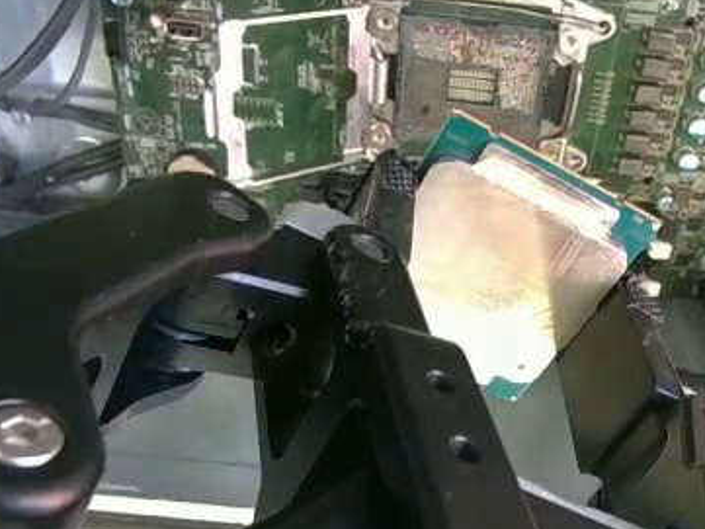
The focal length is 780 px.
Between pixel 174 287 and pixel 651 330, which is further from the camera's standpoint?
pixel 651 330

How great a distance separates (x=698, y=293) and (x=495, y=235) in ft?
0.802

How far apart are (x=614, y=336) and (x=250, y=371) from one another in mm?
68

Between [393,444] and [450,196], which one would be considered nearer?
[393,444]

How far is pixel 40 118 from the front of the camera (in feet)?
1.175

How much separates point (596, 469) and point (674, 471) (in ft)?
0.078

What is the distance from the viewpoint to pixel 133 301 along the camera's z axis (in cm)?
8.6

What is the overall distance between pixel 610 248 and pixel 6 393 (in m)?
0.105

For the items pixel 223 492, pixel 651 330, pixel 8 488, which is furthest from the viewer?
pixel 223 492

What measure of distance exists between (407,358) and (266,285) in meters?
0.026

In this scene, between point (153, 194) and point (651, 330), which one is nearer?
point (153, 194)

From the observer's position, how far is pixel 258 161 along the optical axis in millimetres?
337

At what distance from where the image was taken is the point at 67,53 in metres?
0.338

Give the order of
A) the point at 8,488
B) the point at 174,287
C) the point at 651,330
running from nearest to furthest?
the point at 8,488 < the point at 174,287 < the point at 651,330

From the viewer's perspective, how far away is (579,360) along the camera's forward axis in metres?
0.145

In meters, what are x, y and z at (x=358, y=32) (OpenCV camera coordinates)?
(0.003, -0.085, 0.291)

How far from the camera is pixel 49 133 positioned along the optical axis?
362 mm

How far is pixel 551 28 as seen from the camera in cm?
28.7

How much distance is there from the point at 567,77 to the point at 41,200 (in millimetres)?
244

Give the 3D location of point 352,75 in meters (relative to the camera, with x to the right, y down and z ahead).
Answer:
(0.001, -0.074, 0.311)

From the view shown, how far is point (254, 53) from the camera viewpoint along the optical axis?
1.023 feet

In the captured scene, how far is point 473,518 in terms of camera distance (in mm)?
68

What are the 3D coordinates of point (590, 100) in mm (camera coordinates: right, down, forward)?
(95, -65, 302)
